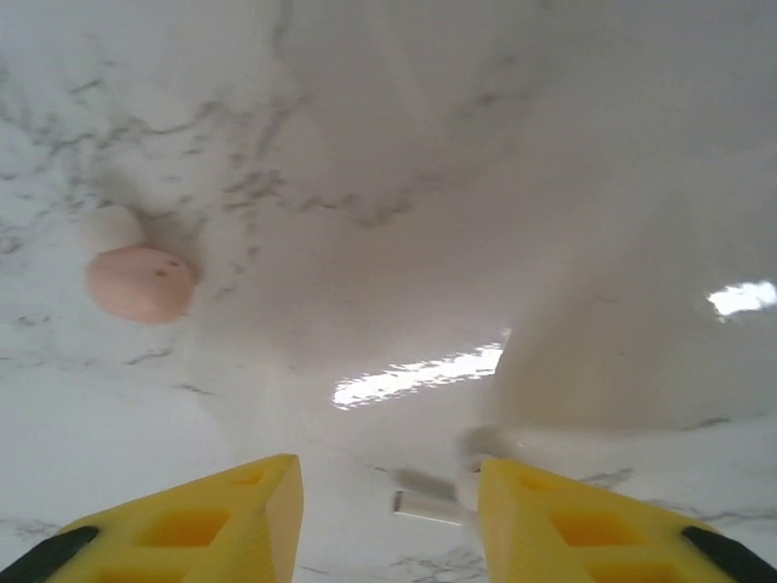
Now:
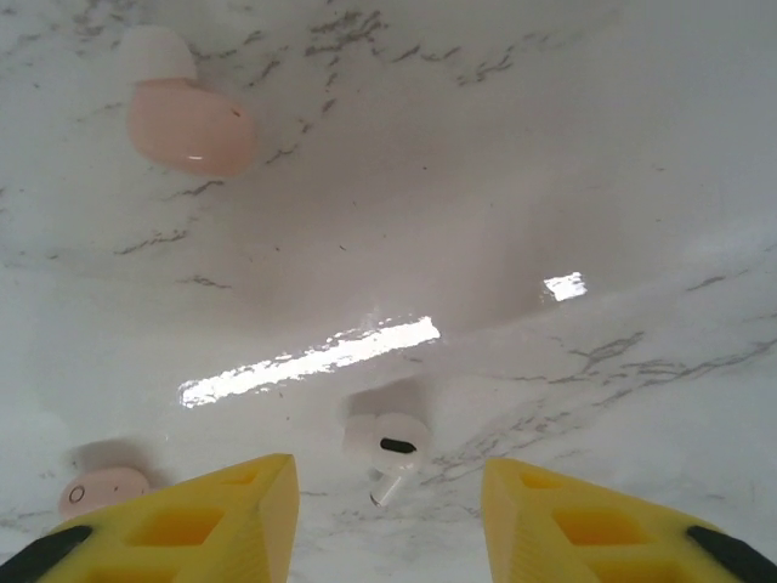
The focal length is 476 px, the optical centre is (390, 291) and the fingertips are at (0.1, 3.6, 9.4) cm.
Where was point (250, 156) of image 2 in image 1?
[192, 299]
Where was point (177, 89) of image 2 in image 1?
[120, 258]
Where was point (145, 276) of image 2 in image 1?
[149, 381]
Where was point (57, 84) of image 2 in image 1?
[64, 245]
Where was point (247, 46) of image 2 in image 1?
[180, 207]
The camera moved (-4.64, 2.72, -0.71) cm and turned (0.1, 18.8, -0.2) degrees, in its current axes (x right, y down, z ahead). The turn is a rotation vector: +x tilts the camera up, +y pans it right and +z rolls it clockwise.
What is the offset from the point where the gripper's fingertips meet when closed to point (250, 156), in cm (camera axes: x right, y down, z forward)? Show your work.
Same point in image 1: (192, 299)
Lens distortion: small
With the camera's turn undone = (192, 299) rotated by (-0.1, -18.8, 0.2) degrees = (-29, 301)
Shift in x = -29 − 250 = -279 px
Pixels from centre = -29 − 390 = -419 px
Depth = (focal length × move right − pixels from centre × move ahead) / shift = (476 × (-4.64) − (-419) × (-0.71)) / (-279) = (-2208.64 − 297.49) / (-279) = -2506.13 / (-279) = 9.0 cm
Right of the camera = (x − centre x) × depth / focal length = (250 − 390) × 9.0 / 476 = -2.6 cm
Down from the camera = (y − centre y) × depth / focal length = (156 − 291) × 9.0 / 476 = -2.6 cm
Offset = (right, down, depth) − fingertips = (-2.6, -2.6, 9.0) − (0.1, 3.6, 9.4) = (-2.7, -6.2, -0.4) cm
Would closing now pinch that exact spot? no
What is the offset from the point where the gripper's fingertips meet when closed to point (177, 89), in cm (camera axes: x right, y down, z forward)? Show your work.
Same point in image 1: (120, 258)
Lens distortion: small
With the camera's turn undone = (120, 258) rotated by (-0.1, -18.8, 0.2) degrees = (-145, 247)
Shift in x = -145 − 177 = -322 px
Pixels from centre = -145 − 390 = -535 px
Depth = (focal length × move right − pixels from centre × move ahead) / shift = (476 × (-4.64) − (-535) × (-0.71)) / (-322) = (-2208.64 − 379.85) / (-322) = -2588.49 / (-322) = 8.0 cm
Right of the camera = (x − centre x) × depth / focal length = (177 − 390) × 8.0 / 476 = -3.6 cm
Down from the camera = (y − centre y) × depth / focal length = (89 − 291) × 8.0 / 476 = -3.4 cm
Offset = (right, down, depth) − fingertips = (-3.6, -3.4, 8.0) − (0.1, 3.6, 9.4) = (-3.7, -7.0, -1.4) cm
Would closing now pinch that exact spot? no
